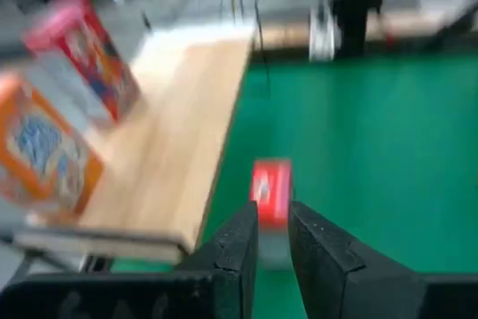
> Left/right offset of the orange box located at <38, 165> with respect to the end effector? (in cm) Tell me briefly.
For the orange box located at <38, 165>: 18.9 cm left.
> With 18 cm more along my pointing direction, would I still be short of the orange box located at <38, 165>? Yes or no?
No
